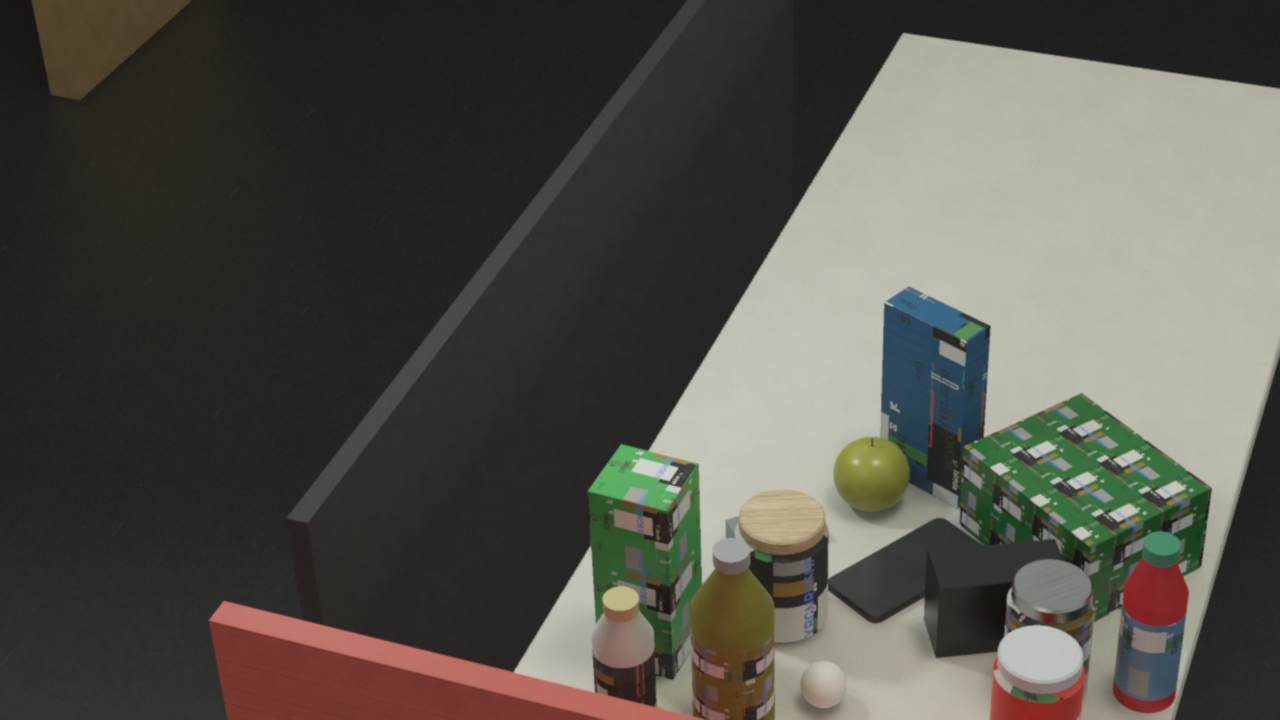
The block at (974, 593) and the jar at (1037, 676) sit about 0.2 metres from each other.
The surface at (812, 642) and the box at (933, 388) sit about 0.3 metres from each other.
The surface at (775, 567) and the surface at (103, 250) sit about 2.4 metres from each other.
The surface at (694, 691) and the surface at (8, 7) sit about 3.4 metres from each other.
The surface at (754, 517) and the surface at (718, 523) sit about 0.2 metres from each other.
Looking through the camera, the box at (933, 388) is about 2.2 metres away.
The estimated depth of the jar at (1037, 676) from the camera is 1.9 metres.
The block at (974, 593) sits 2.1 metres from the camera.
